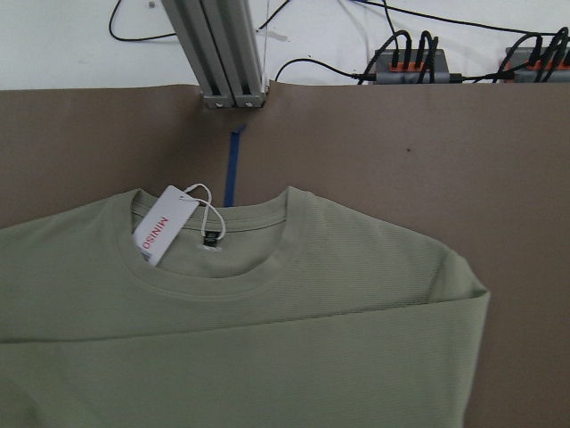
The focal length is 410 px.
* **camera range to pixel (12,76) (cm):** 61.6
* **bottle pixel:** No bottle visible.
